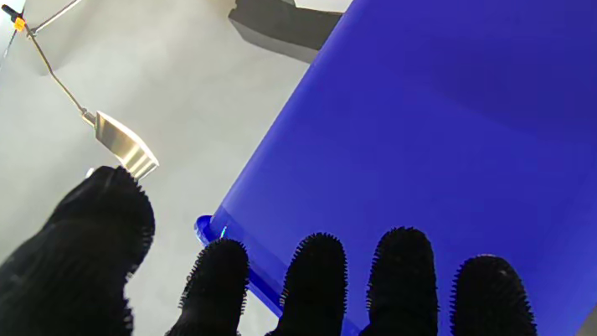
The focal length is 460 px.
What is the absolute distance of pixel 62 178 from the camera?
0.93m

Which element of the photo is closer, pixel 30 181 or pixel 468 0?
pixel 468 0

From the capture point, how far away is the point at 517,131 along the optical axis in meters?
0.24

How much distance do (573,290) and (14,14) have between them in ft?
3.51

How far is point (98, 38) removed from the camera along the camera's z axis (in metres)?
0.88

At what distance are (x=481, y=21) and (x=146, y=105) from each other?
705mm

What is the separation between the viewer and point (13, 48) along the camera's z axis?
0.92m

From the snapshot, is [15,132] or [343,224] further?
[15,132]

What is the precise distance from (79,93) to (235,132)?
377 millimetres

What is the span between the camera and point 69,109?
907 mm

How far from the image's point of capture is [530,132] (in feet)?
0.77

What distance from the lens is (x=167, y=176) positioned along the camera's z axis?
0.80 meters

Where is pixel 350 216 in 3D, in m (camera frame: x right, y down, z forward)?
(0.029, 0.029, 0.269)

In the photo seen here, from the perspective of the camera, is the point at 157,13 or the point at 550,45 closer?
the point at 550,45

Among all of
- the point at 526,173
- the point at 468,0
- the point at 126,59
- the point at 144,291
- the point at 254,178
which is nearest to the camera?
the point at 526,173

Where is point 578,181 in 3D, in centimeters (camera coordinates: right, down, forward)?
(12.8, 0.7, 22.2)

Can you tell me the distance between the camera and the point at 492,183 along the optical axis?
23.8 cm

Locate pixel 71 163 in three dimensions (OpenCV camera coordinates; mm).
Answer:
(-475, -9, 918)

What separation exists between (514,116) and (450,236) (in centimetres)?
6.7

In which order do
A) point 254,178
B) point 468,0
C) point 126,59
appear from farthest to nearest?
point 126,59, point 254,178, point 468,0

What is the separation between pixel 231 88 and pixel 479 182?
0.59 m

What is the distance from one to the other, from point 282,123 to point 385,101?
0.231 ft

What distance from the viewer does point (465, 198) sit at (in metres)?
0.24
